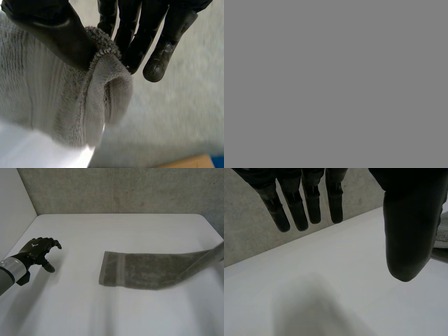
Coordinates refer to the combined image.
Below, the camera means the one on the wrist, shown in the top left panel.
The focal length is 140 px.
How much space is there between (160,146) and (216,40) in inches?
23.56

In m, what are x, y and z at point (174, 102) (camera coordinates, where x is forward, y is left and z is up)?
(0.665, -0.307, -0.096)

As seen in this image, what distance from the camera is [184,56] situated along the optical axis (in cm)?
57.9

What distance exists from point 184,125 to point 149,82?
0.946ft

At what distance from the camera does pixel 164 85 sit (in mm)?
645

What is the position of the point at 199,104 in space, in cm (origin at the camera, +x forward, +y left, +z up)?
(63.6, -41.3, -9.9)

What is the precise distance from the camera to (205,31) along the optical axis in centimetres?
52.5

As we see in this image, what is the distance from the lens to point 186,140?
0.723m

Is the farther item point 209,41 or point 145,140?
point 145,140

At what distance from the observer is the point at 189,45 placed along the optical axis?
558mm

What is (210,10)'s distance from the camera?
0.497 metres

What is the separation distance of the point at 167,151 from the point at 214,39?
0.617 metres

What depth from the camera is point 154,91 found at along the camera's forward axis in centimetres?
67.0

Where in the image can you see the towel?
(74, 101)

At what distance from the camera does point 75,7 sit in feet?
2.014

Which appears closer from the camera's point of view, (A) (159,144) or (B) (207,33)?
(B) (207,33)

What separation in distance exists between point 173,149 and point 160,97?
0.332m

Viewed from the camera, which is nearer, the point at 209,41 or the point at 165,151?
the point at 209,41
